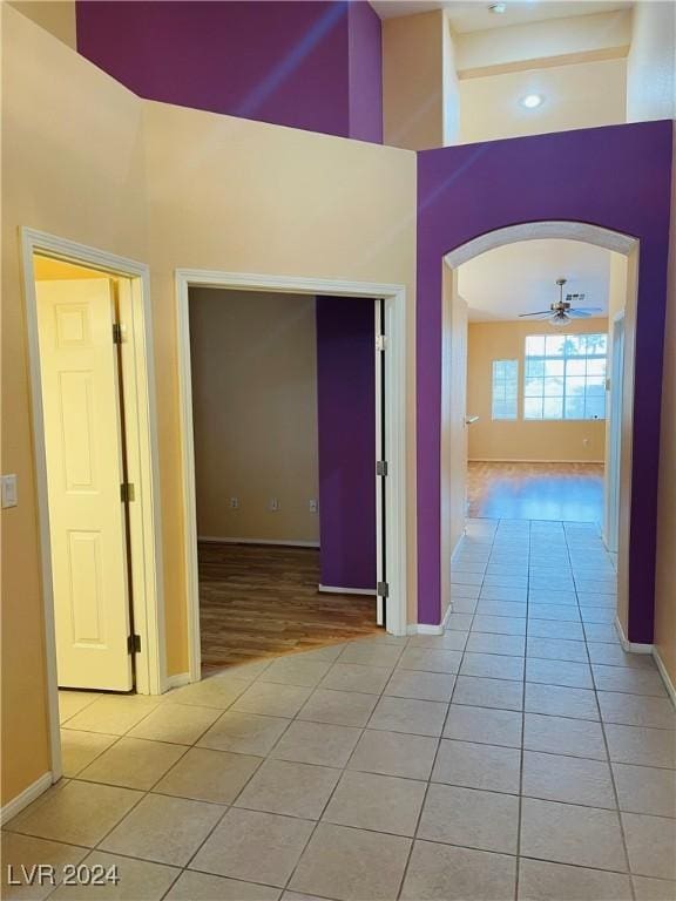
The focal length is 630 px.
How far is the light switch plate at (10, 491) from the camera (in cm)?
224.4
